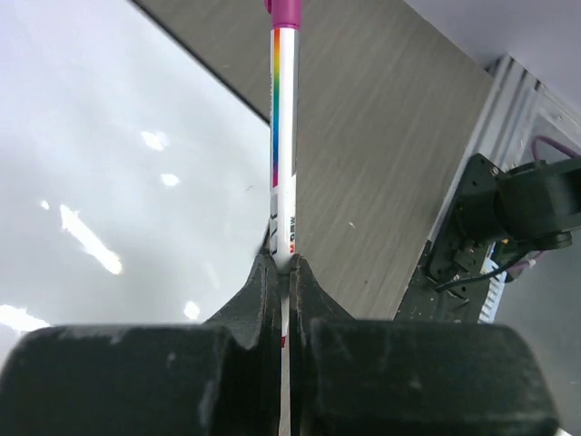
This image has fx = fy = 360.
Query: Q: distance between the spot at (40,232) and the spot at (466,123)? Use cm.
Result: 52.5
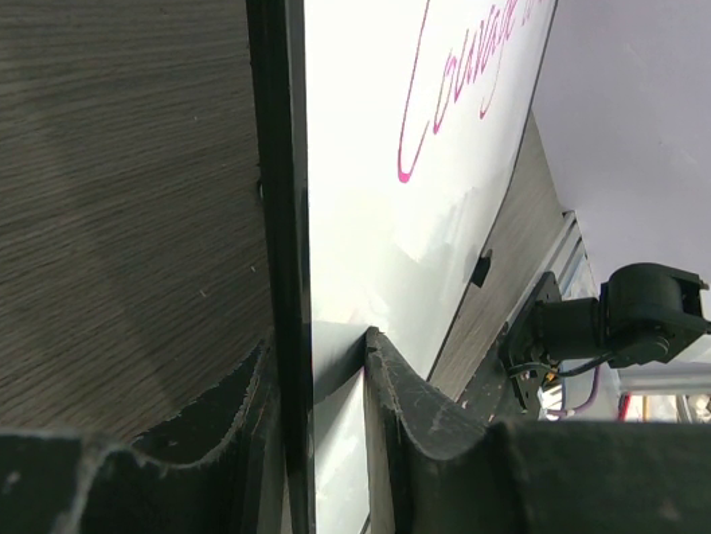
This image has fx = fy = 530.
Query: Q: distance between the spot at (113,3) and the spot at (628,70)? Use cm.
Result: 67.4
